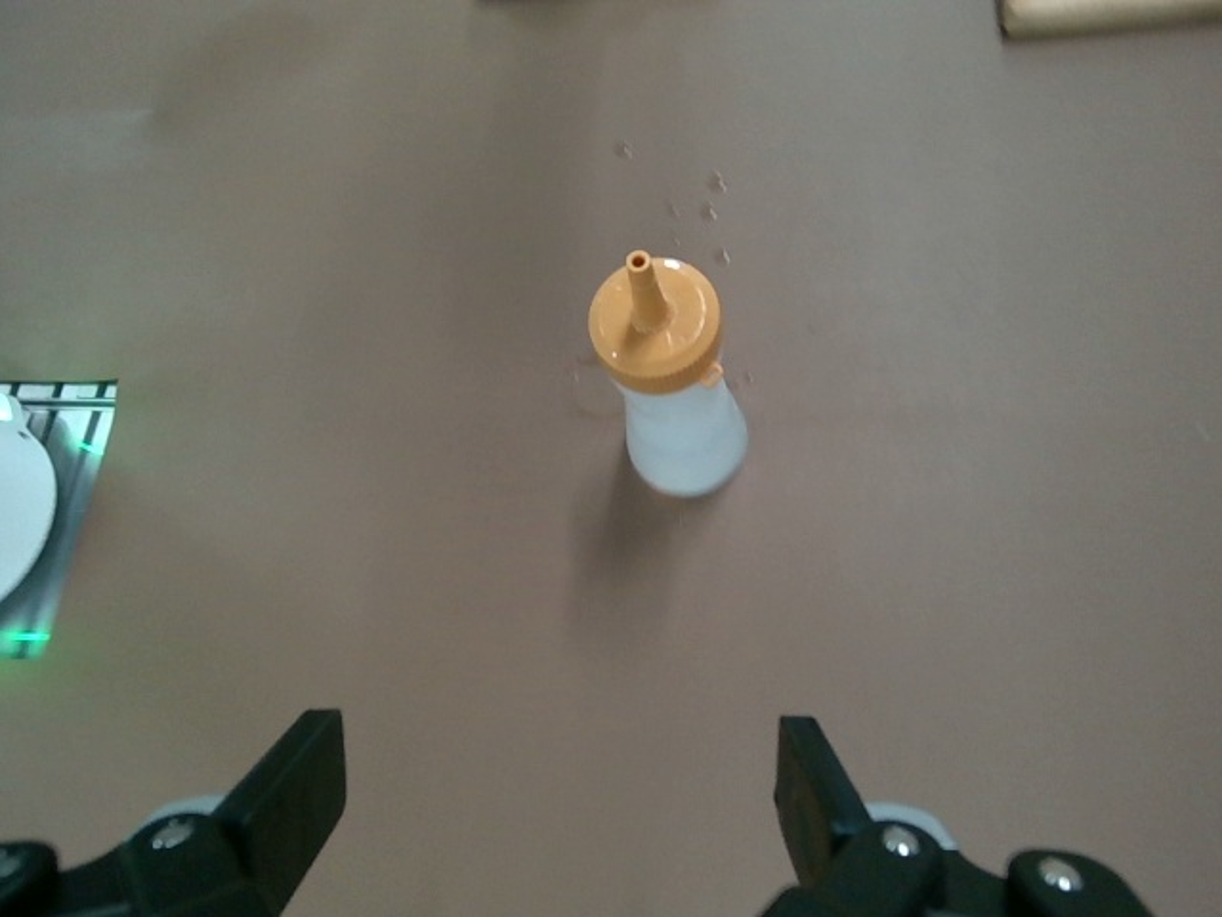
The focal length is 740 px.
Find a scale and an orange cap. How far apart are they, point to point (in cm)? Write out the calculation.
Scale: at (27, 476), depth ≈ 49.8 cm
Orange cap: at (655, 314), depth ≈ 28.3 cm
Offset in the image plane ≈ 42.1 cm
Depth offset = 49.8 − 28.3 = 21.5 cm
Straight-line distance = √(offset in the image plane² + depth offset²) = √(42.1² + 21.5²) = 47.3 cm
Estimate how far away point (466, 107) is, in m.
0.556
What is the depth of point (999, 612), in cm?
38.0
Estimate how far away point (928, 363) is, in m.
0.428
